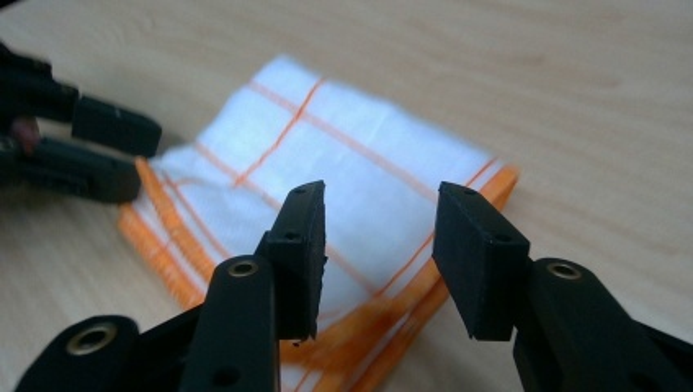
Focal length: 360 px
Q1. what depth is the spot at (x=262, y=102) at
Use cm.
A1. 18.1 cm.

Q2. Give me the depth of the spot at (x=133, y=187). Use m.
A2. 0.162 m.

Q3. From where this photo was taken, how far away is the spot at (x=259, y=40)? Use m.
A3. 0.271 m.

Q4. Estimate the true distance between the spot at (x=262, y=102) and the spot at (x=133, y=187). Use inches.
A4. 2.9 in.

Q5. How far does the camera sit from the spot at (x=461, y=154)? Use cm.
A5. 15.5 cm.

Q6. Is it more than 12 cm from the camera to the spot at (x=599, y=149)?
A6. Yes.

